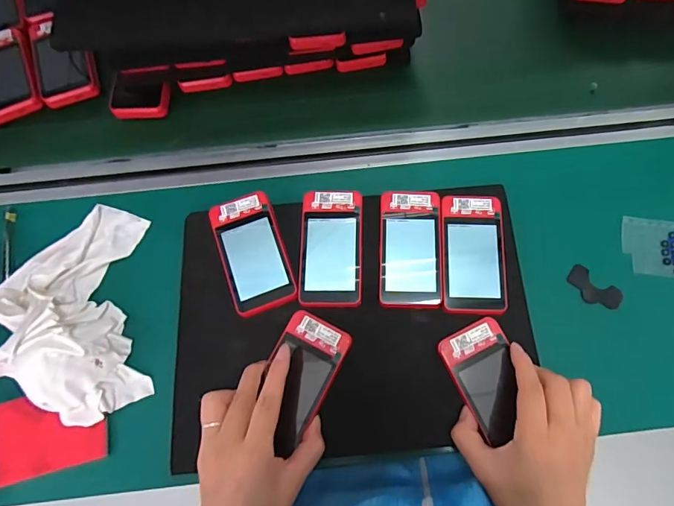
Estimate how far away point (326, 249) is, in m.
0.41
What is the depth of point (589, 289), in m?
0.42
